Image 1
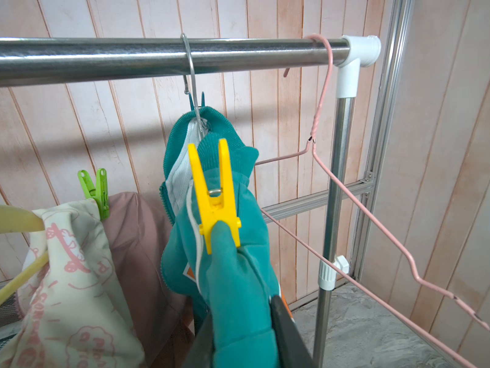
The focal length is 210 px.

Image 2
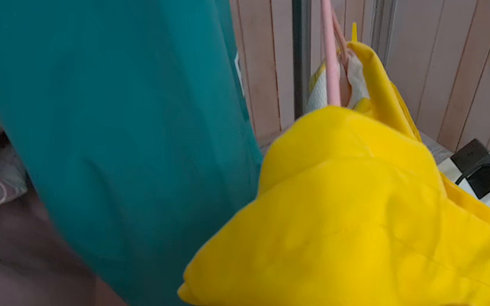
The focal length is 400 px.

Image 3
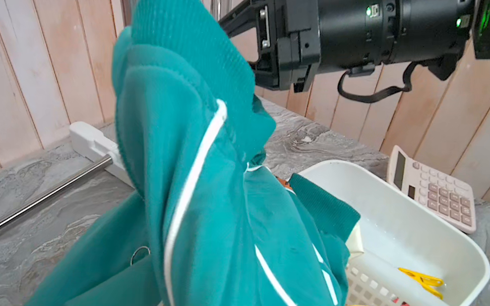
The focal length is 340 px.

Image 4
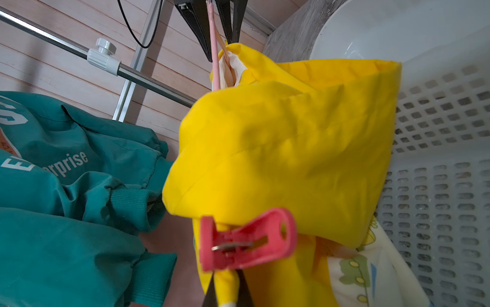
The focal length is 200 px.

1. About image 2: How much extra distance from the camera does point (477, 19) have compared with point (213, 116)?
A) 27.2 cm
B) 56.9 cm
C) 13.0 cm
B) 56.9 cm
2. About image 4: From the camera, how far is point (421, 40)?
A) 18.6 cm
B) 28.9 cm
B) 28.9 cm
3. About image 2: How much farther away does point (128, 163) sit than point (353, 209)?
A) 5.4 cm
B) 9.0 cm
B) 9.0 cm
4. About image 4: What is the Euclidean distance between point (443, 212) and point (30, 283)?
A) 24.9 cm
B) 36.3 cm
B) 36.3 cm
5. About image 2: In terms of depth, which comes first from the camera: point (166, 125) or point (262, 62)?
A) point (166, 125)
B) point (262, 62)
A) point (166, 125)
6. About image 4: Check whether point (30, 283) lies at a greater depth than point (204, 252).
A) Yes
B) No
A) Yes
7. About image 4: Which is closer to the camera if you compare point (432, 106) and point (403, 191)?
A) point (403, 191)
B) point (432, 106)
B) point (432, 106)
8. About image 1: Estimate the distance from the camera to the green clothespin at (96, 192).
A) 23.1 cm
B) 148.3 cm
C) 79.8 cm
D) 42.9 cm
A) 23.1 cm
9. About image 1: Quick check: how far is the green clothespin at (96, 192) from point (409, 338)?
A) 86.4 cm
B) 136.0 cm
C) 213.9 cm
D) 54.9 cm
A) 86.4 cm
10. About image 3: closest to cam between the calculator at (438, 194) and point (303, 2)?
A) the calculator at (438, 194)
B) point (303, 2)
B) point (303, 2)
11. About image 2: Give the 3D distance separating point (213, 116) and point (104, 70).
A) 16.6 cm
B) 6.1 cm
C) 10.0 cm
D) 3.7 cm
D) 3.7 cm
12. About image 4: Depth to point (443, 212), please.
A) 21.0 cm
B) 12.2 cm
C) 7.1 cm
A) 21.0 cm
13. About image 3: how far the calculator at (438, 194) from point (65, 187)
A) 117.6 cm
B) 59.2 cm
B) 59.2 cm
